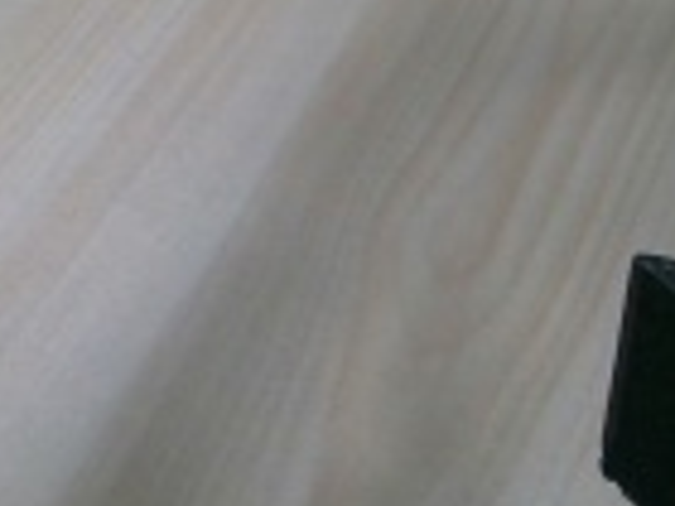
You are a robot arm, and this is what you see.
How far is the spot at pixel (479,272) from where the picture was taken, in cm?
17.2

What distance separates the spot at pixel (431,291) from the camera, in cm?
16.9

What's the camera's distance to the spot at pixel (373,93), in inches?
7.6

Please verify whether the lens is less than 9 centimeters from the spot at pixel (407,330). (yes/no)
no

